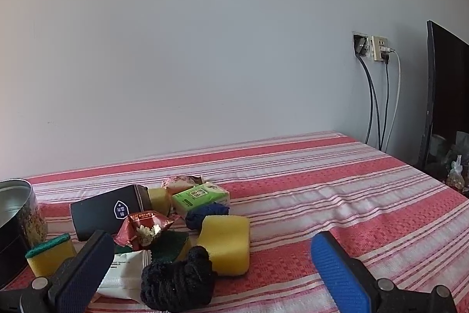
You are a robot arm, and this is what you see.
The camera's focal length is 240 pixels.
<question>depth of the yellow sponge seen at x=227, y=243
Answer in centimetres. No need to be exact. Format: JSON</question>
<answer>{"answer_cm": 22}</answer>
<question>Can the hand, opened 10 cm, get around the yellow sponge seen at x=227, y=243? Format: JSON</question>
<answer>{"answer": true}</answer>
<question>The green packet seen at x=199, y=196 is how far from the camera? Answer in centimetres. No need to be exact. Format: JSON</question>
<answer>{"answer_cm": 32}</answer>
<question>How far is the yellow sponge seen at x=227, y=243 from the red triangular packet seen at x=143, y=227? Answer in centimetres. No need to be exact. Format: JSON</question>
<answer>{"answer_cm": 8}</answer>
